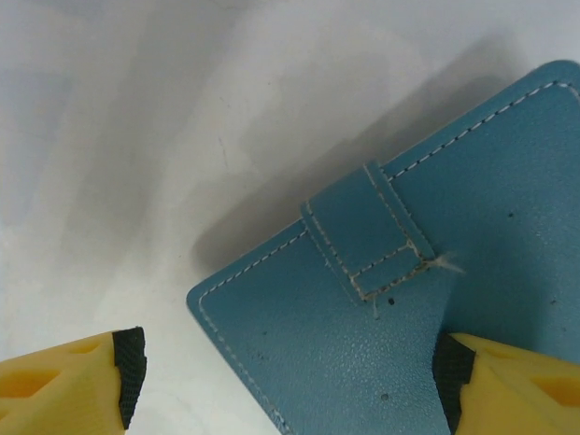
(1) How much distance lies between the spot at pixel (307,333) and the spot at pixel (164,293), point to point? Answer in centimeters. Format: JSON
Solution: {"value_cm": 4.6}
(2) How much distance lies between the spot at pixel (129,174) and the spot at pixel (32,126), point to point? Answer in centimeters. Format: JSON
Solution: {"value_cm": 3.0}
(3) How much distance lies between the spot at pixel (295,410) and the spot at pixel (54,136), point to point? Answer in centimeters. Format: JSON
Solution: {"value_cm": 10.3}
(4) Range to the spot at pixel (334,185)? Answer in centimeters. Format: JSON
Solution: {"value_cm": 8.8}
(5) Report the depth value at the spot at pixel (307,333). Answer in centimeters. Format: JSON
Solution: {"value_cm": 9.8}
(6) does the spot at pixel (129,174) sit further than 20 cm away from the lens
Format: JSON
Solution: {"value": false}
